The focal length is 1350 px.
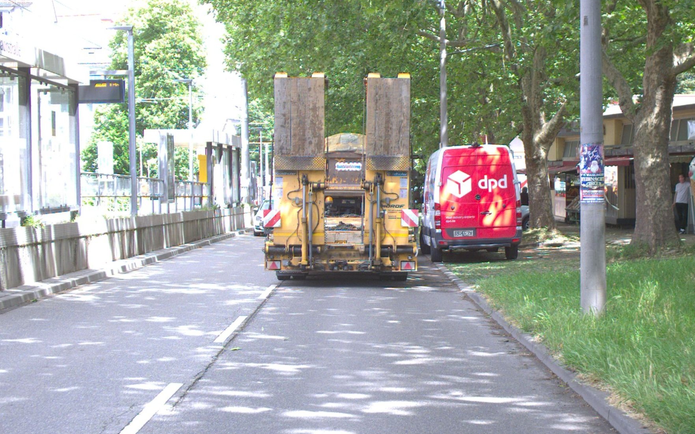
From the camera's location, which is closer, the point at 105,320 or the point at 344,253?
the point at 105,320

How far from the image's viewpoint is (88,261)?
77.5ft

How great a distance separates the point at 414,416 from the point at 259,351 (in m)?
4.14

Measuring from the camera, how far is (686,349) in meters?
10.9

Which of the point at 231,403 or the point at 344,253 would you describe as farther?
the point at 344,253

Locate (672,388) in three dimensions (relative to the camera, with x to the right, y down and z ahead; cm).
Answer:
(224, 118, 931)

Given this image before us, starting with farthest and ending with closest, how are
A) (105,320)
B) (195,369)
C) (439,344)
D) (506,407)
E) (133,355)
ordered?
1. (105,320)
2. (439,344)
3. (133,355)
4. (195,369)
5. (506,407)

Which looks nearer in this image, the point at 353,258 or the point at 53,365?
the point at 53,365

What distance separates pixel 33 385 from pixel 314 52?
24.9m

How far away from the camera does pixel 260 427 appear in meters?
9.06

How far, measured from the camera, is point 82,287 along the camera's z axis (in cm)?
2136

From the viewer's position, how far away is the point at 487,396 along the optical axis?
10.5m

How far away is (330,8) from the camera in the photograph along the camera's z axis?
1314 inches

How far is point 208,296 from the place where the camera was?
20199 millimetres

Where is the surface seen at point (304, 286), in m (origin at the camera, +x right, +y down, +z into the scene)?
(-0.72, 1.16, 22.48)

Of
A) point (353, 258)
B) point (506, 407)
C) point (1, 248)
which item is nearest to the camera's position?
point (506, 407)

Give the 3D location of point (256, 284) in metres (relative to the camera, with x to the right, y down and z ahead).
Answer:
(-1.55, 1.14, 23.09)

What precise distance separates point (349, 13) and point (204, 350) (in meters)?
22.7

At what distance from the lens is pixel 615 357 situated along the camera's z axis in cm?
1007

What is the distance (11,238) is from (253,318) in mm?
3892

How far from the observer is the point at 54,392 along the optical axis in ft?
34.3

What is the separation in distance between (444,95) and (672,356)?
1390 inches

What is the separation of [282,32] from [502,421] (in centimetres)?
2612
